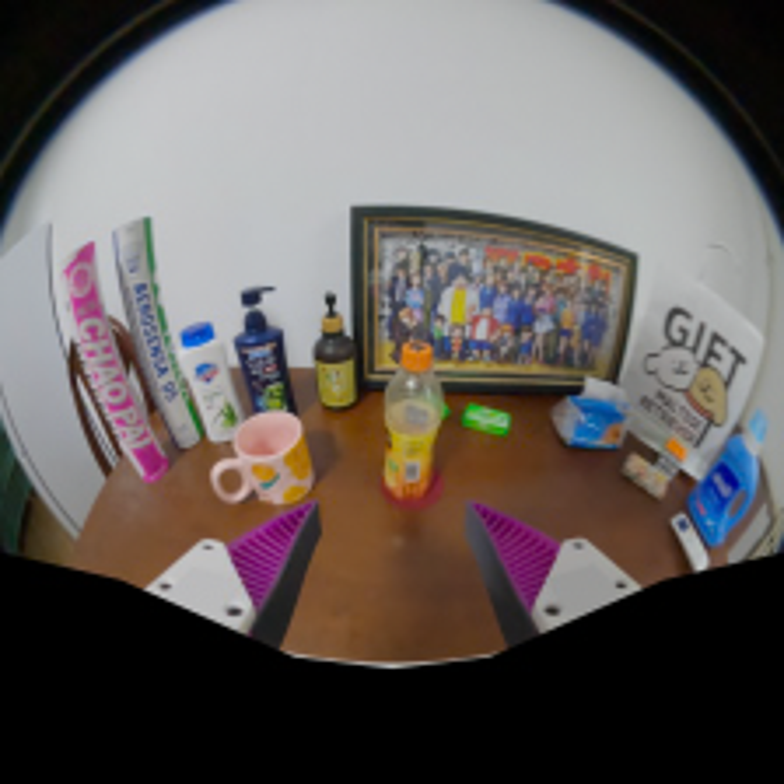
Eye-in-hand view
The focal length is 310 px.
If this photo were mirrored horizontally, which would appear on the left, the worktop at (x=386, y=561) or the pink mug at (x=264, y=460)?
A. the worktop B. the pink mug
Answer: A
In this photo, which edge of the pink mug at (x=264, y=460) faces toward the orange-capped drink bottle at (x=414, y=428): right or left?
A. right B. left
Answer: A
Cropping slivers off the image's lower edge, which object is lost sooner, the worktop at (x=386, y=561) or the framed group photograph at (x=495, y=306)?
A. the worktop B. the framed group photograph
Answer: A
